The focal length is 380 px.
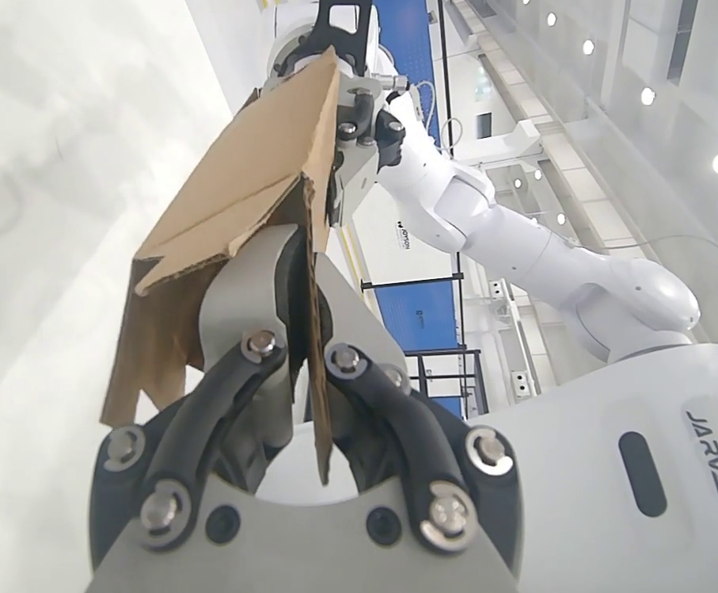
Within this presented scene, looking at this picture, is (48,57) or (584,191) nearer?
(48,57)

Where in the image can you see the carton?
[233, 204]

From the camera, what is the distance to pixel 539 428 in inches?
17.04

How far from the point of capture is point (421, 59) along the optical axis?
2.645m

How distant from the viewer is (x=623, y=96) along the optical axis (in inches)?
183.08

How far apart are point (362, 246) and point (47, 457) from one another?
13.214 ft

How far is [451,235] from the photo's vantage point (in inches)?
19.29

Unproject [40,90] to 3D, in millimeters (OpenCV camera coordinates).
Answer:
(-254, -163, 250)

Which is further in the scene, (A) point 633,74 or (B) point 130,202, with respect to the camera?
(A) point 633,74

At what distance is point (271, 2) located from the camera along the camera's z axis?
2378mm

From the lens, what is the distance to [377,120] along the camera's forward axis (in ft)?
0.652

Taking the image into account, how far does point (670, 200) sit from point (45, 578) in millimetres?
5723

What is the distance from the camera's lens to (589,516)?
361 mm

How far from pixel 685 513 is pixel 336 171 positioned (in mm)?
377

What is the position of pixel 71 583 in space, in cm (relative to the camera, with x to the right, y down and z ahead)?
(-21.5, 21.9, 26.4)

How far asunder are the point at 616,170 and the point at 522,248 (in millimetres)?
5712

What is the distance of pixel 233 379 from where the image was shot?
8.0 cm

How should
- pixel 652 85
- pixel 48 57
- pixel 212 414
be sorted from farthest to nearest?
pixel 652 85, pixel 48 57, pixel 212 414
